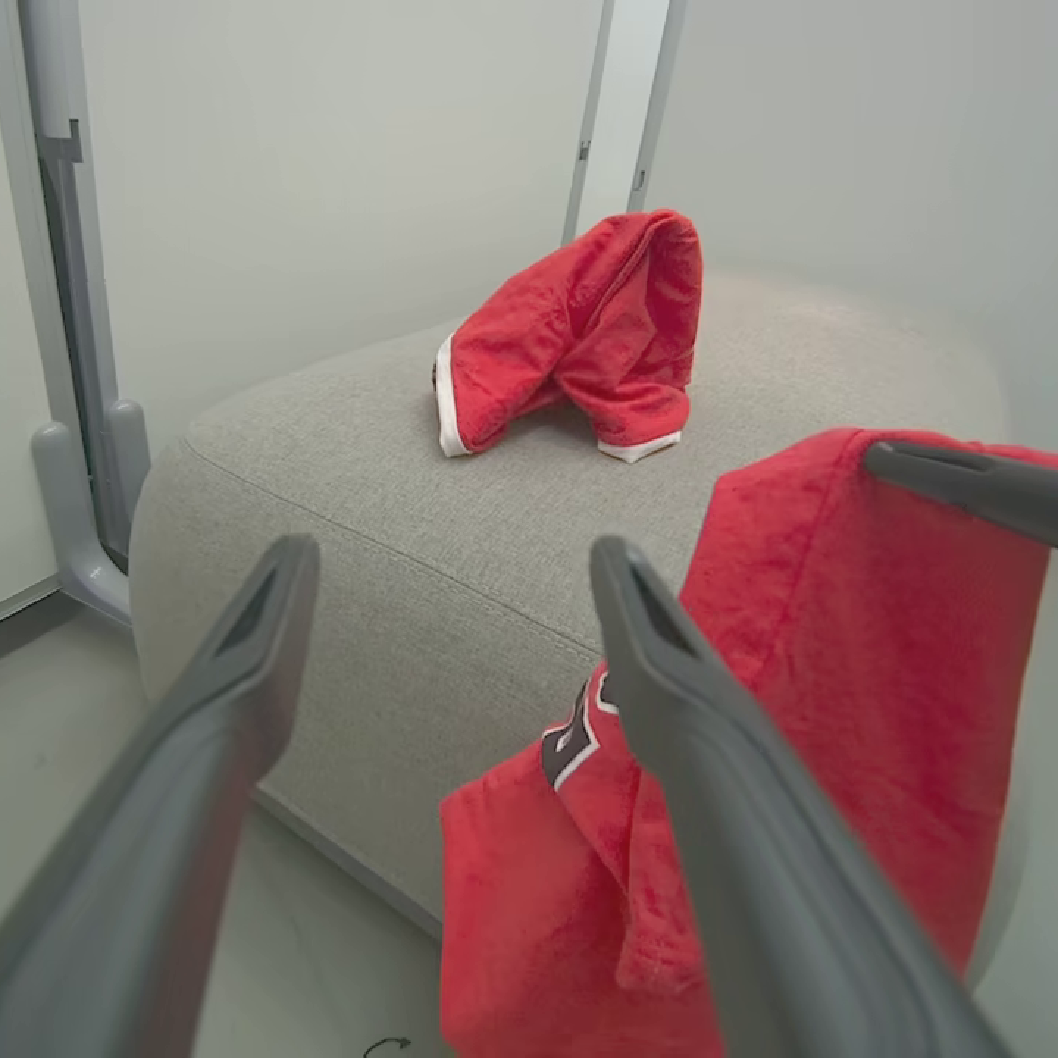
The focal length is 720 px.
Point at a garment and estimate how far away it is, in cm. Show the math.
Location: (578, 335)
Edge pixels: (457, 330), (694, 337)
Size in the image = √((694 - 457)² + (337 - 330)²) = 237 px
True size ≈ 15.1 cm
Distance = focal length × true size / size in the image = 720 × 15.1 / 237 = 45.9 cm
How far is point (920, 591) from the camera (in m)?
0.198
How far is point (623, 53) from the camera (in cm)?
131.6
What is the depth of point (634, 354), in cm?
43.8
